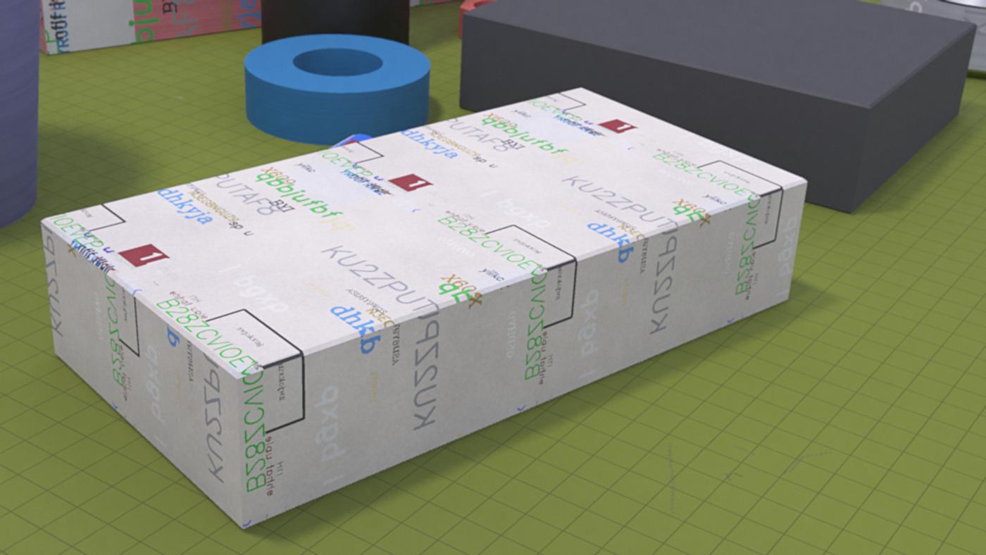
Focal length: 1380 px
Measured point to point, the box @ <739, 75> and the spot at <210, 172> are 173 millimetres apart.
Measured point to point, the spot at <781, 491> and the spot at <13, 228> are 232 millimetres apart.
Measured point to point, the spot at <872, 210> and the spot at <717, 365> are 123 millimetres apart.
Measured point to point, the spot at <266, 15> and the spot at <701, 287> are 262 millimetres apart.
